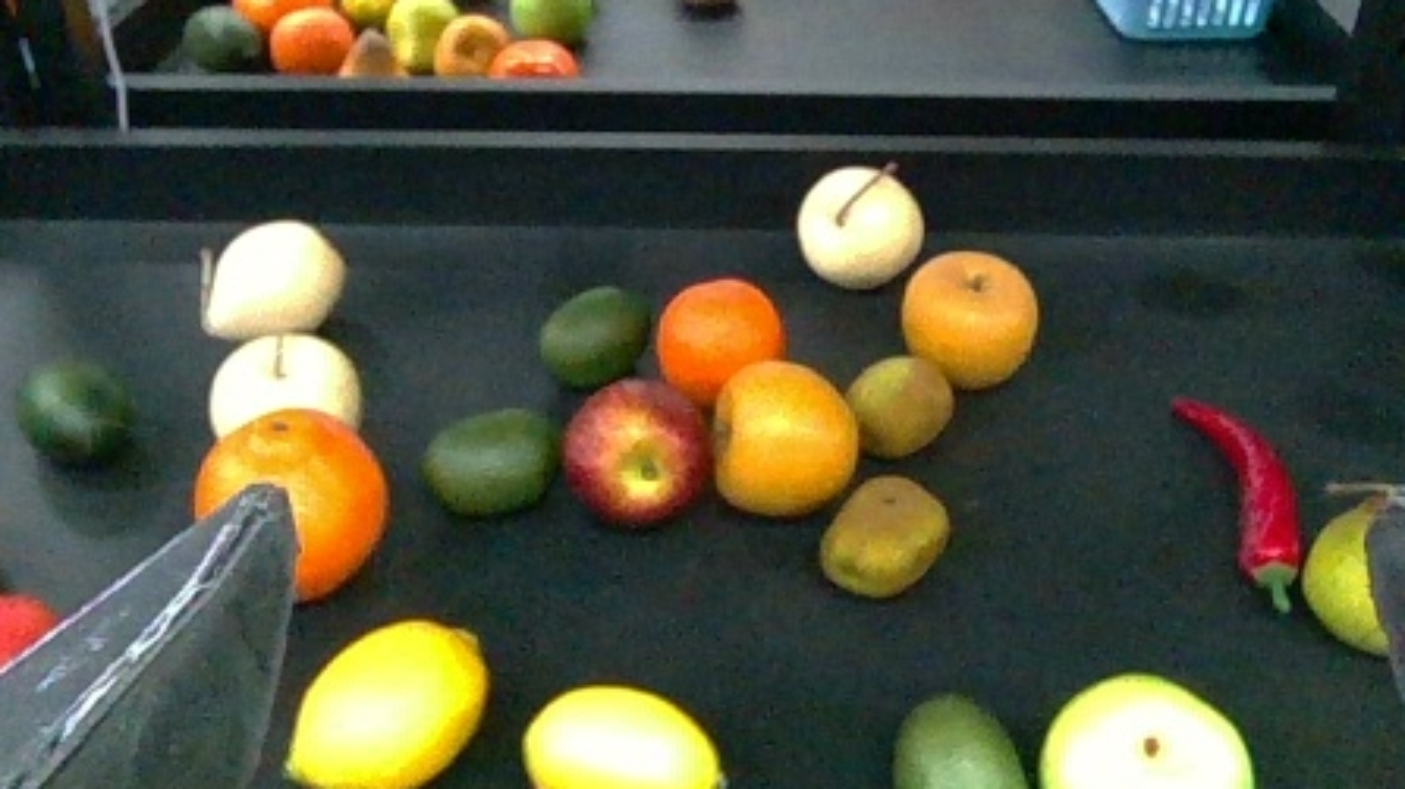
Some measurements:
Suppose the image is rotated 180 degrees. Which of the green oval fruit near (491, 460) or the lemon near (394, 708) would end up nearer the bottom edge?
The green oval fruit.

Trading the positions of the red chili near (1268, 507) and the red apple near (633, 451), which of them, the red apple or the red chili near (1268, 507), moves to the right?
The red apple.

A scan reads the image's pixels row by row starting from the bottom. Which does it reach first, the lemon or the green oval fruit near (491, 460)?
The lemon.

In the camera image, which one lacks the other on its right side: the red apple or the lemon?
The red apple.

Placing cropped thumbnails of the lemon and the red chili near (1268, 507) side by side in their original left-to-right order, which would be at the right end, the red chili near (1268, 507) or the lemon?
The red chili.

